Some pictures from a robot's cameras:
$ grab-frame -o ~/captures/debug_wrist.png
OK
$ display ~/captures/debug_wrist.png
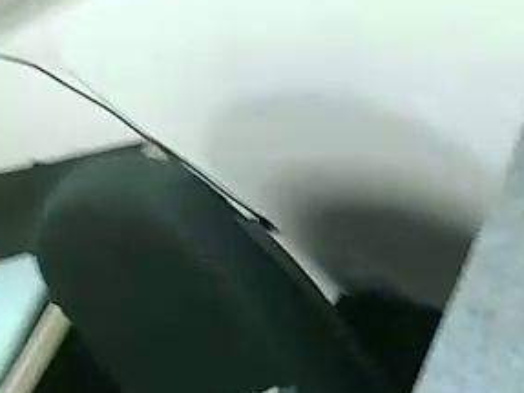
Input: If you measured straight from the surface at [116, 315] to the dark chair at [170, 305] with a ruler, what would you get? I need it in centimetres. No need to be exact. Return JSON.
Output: {"estimate_cm": 9}
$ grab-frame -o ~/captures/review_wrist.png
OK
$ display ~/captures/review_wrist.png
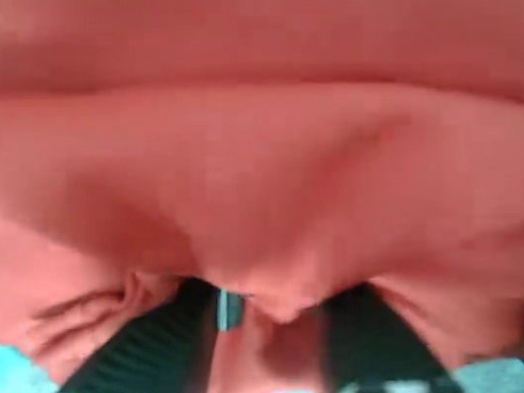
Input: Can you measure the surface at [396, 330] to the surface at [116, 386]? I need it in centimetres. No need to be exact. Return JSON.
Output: {"estimate_cm": 6}
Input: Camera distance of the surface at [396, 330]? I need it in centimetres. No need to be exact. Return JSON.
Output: {"estimate_cm": 10}
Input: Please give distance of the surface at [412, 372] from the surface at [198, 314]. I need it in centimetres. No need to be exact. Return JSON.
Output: {"estimate_cm": 5}
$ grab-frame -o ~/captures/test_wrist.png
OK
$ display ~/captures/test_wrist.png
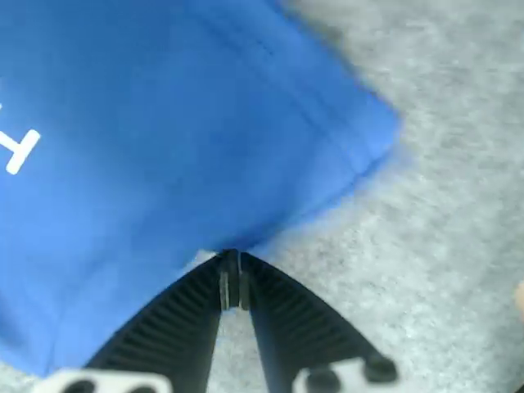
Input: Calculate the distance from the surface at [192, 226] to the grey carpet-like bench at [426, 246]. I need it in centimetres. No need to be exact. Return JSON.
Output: {"estimate_cm": 10}
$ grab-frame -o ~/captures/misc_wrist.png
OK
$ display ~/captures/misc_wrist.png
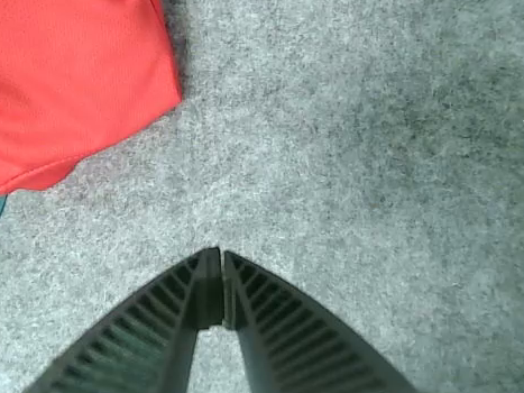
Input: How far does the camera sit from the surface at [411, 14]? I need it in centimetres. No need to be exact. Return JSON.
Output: {"estimate_cm": 21}
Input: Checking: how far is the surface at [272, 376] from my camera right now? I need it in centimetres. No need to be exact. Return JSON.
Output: {"estimate_cm": 9}
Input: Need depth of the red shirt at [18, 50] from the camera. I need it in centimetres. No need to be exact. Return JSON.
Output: {"estimate_cm": 18}
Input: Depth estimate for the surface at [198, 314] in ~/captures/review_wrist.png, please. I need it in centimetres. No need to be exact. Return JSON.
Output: {"estimate_cm": 11}
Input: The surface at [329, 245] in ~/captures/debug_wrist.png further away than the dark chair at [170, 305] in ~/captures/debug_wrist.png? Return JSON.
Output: {"estimate": true}
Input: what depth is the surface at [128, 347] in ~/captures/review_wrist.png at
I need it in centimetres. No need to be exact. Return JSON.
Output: {"estimate_cm": 9}
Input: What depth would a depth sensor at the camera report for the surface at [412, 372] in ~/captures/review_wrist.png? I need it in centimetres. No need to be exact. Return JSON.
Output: {"estimate_cm": 9}
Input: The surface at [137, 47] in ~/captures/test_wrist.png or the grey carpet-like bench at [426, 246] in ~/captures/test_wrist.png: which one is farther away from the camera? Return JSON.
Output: {"estimate": "grey carpet-like bench at [426, 246] in ~/captures/test_wrist.png"}
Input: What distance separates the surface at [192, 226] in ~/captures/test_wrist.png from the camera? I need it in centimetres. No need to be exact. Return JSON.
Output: {"estimate_cm": 14}
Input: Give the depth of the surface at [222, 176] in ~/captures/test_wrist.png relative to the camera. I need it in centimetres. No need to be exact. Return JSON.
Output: {"estimate_cm": 14}
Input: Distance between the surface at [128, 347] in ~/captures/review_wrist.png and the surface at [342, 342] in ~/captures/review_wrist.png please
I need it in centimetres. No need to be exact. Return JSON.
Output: {"estimate_cm": 4}
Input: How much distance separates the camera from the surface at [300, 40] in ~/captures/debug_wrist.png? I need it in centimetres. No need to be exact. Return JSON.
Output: {"estimate_cm": 71}
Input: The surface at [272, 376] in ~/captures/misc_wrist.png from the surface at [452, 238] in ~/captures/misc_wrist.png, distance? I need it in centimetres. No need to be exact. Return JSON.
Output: {"estimate_cm": 14}
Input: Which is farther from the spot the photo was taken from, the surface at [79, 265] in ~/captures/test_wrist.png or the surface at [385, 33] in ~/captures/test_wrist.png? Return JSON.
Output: {"estimate": "surface at [79, 265] in ~/captures/test_wrist.png"}
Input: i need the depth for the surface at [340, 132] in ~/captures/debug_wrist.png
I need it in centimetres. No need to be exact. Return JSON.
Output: {"estimate_cm": 79}
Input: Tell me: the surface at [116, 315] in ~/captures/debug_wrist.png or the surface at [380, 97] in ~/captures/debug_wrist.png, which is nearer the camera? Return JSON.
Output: {"estimate": "surface at [380, 97] in ~/captures/debug_wrist.png"}
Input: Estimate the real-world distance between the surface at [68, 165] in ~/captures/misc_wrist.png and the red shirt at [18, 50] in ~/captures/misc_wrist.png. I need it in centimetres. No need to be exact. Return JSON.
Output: {"estimate_cm": 6}
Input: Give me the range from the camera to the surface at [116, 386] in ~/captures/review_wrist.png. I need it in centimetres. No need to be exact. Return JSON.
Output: {"estimate_cm": 8}
